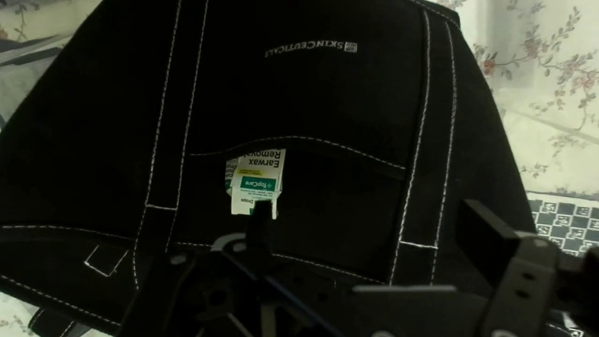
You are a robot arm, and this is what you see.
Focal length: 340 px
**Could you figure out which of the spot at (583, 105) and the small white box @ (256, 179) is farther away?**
spot at (583, 105)

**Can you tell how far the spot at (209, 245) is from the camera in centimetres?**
30.8

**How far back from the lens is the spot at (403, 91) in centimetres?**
26.8

